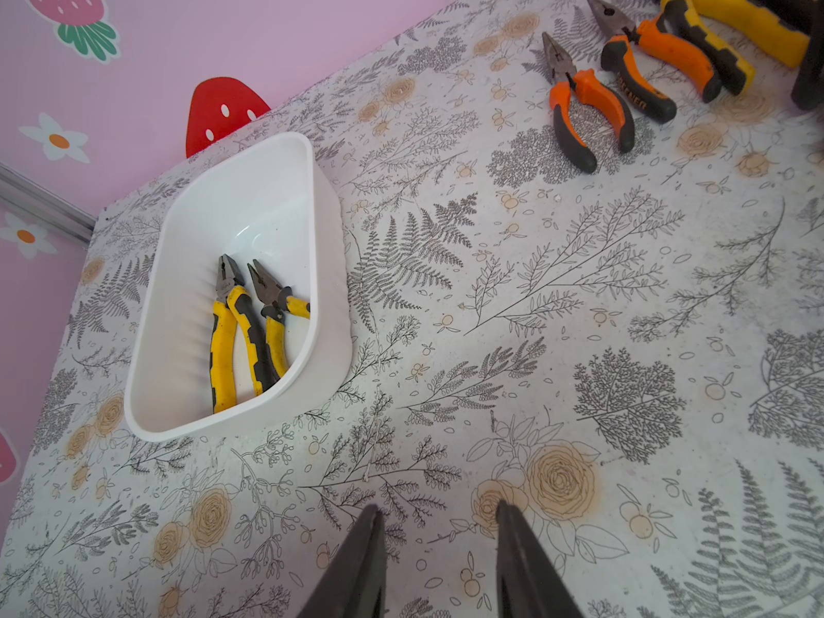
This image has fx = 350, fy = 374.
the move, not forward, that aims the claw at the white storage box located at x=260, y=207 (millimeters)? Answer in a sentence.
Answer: Jog 194mm left and 25mm up.
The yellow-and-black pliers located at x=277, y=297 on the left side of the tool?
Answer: Yes
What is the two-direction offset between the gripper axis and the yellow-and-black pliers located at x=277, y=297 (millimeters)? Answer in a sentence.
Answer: Move 149mm left and 31mm down.
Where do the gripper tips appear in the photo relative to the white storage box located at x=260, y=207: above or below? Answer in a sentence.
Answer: In the photo, the gripper tips are below the white storage box located at x=260, y=207.
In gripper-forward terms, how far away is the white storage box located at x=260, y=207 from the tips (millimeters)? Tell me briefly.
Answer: Estimated 305mm.
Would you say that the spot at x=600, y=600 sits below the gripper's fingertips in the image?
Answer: Yes.
